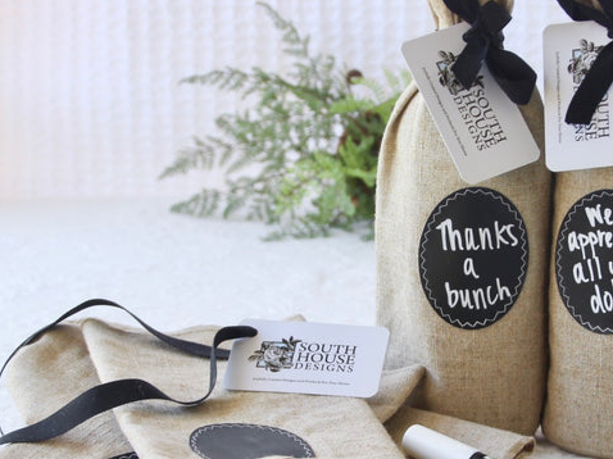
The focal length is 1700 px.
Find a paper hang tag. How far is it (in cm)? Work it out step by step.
Position in the image: (308, 359)
Edges: (228, 360), (385, 357)
Apparent size = √((385 − 228)² + (360 − 357)²) = 157 px
Physical size ≈ 9.0 cm
Distance = focal length × physical size / apparent size = 1700 × 9.0 / 157 = 97.5 cm
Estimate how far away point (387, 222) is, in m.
0.996
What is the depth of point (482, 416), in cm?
97.6
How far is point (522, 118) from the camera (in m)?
0.955
